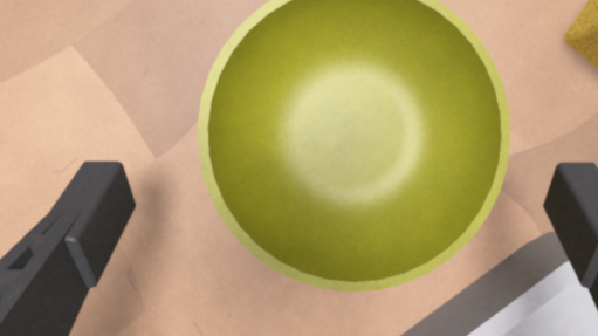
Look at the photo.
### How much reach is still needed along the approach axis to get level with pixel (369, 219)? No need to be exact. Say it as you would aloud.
One inch

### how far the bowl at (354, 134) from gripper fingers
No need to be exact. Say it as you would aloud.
Two inches

